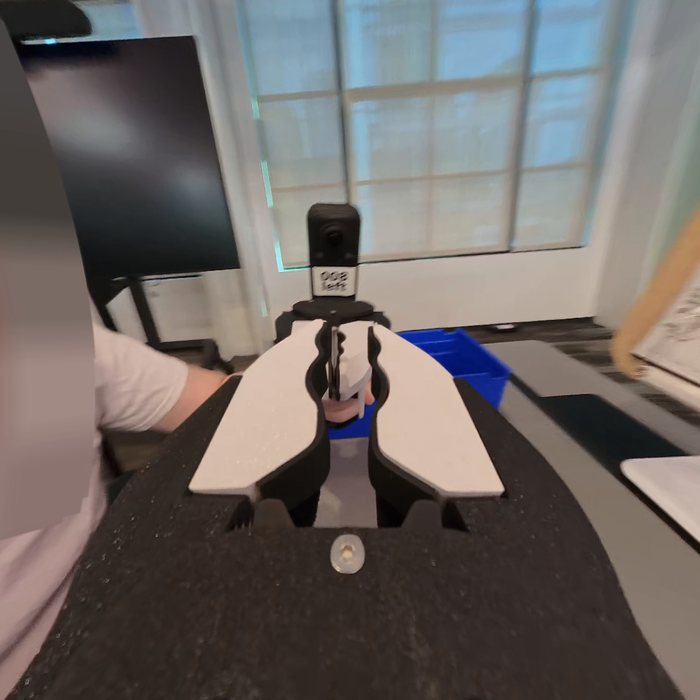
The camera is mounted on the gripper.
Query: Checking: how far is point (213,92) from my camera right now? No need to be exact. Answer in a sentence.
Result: It's about 2.0 metres away.
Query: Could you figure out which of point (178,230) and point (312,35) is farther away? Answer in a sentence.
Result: Point (312,35) is the more distant one.
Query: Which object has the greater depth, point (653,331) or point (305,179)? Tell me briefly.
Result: Point (305,179), by depth.
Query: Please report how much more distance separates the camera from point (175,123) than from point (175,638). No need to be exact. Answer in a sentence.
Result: I'd say 1.3 metres.
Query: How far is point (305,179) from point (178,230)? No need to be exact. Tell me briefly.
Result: Around 1.5 metres, point to point.
